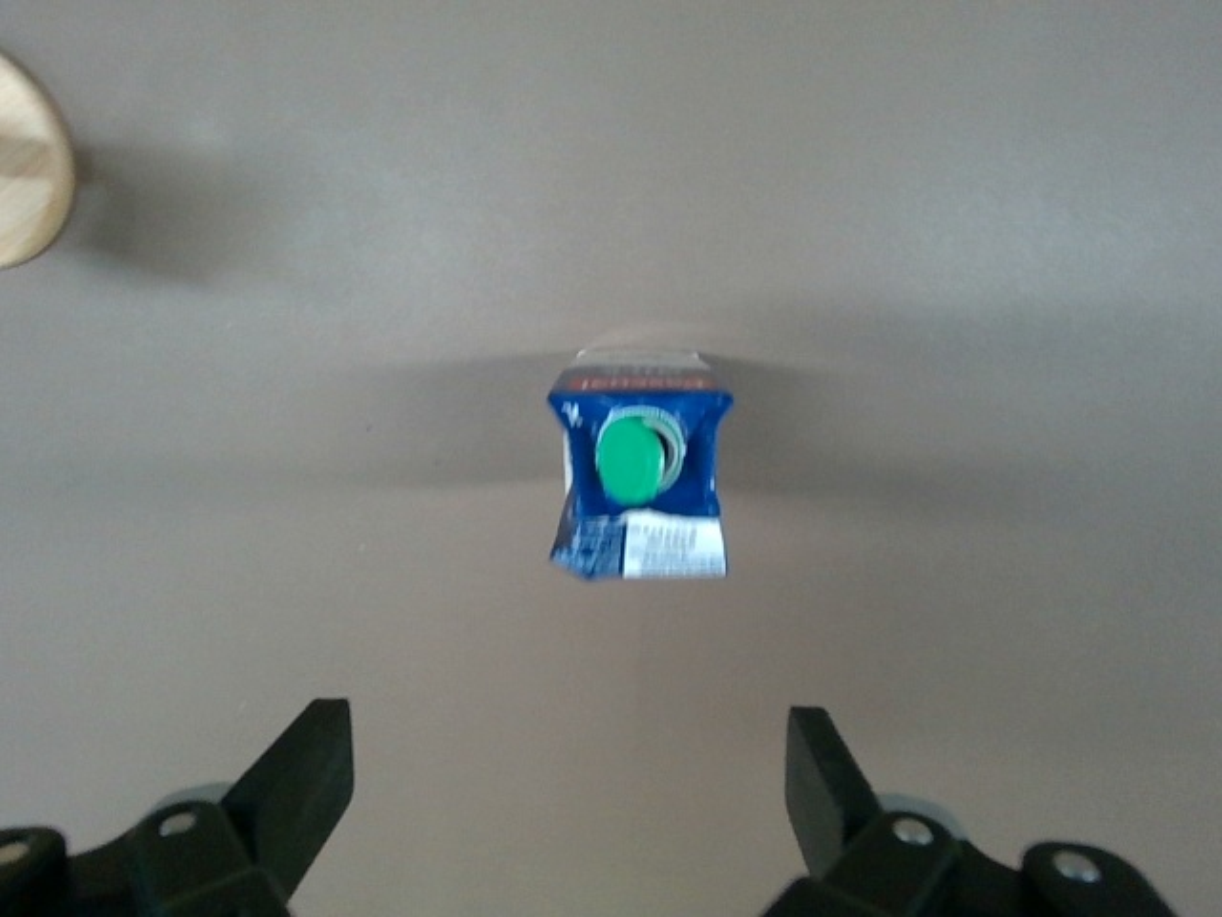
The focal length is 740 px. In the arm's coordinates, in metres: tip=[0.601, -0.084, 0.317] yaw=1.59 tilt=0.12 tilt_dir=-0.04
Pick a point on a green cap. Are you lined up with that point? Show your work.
Green cap: pixel (631, 457)
Spot straight below the gripper: (592, 561)
Gap right in the picture: about 0.016 m
Gap up in the picture: about 0.043 m
Picture right, in the arm's axes = (cos(yaw), sin(yaw)) = (cos(1.59), sin(1.59)) = (-0.019, 1.000)
Picture up, in the arm's axes = (-sin(yaw), cos(yaw)) = (-1.000, -0.019)
Move = gap right * picture right + gap up * picture up = 0.016 * (-0.019, 1.000) + 0.043 * (-1.000, -0.019) = (-0.043, 0.015) m
New position = tip + move = (0.601, -0.084) + (-0.043, 0.015) = (0.558, -0.069) m
Length of the move = sqrt((-0.043)^2 + 0.015^2) = 0.046 m
Lined up (within 0.02 m)? 0.046 >= 0.02, so no
